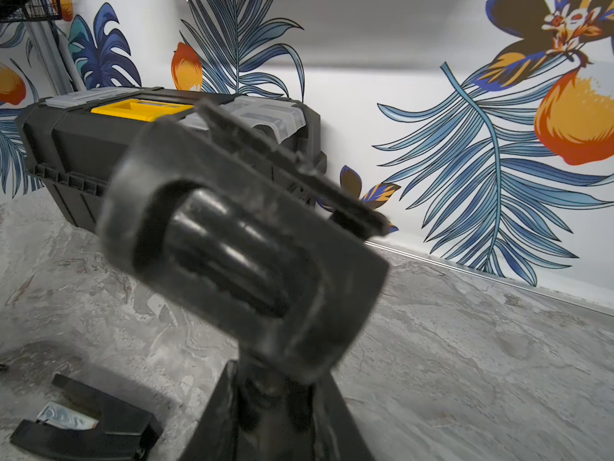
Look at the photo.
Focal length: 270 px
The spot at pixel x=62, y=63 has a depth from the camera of fifty-five centimetres.
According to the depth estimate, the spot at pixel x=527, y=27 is twenty-seven centimetres from the camera.
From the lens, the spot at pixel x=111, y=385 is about twenty-four centimetres away.
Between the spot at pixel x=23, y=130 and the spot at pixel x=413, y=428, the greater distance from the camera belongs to the spot at pixel x=23, y=130.
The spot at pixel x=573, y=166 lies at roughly thirty-one centimetres from the camera.
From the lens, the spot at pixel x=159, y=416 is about twenty-three centimetres away.
